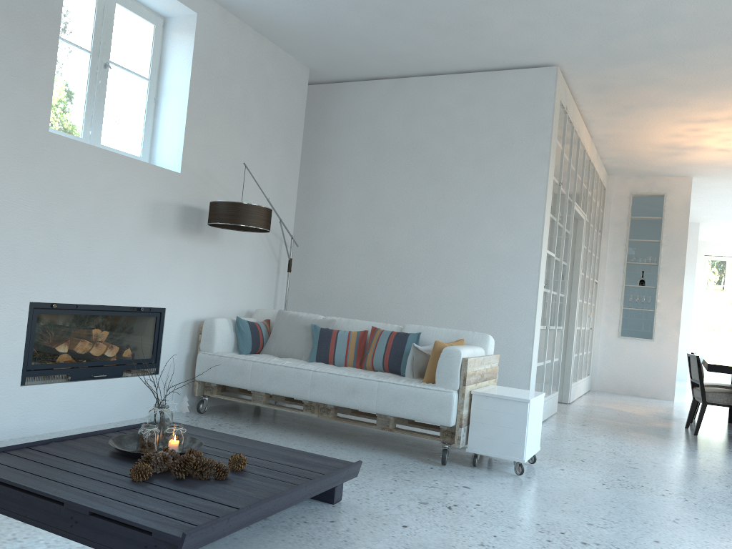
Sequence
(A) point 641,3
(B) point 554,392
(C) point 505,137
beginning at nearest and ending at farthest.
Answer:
1. (A) point 641,3
2. (C) point 505,137
3. (B) point 554,392

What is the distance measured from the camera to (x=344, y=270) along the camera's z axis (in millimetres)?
6327

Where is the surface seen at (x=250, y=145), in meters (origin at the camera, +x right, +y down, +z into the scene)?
(-1.00, -1.19, 5.52)

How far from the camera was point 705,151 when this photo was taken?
7769 millimetres

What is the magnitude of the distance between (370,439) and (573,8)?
3.43 meters

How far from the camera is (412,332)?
192 inches

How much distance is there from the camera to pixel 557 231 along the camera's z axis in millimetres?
6169

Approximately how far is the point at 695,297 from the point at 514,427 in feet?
44.0

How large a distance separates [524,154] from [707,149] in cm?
346

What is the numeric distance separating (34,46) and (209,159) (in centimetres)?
160

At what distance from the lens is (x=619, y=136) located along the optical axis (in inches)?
295

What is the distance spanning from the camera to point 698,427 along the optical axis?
6.21 m

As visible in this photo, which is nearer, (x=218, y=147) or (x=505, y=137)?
(x=218, y=147)

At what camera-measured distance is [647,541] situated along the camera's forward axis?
9.86 ft

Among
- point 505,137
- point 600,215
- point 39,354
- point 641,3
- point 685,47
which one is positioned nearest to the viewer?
point 39,354

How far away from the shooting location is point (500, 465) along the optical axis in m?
4.22

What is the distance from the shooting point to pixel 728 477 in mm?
4509

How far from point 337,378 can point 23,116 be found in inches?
98.6

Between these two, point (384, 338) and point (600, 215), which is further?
point (600, 215)

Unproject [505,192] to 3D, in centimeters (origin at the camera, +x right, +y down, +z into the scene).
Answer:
(124, -80, 566)

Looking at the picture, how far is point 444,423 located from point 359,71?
12.2ft

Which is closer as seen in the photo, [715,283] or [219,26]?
[219,26]

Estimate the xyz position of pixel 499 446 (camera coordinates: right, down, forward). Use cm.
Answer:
(84, 104, 401)
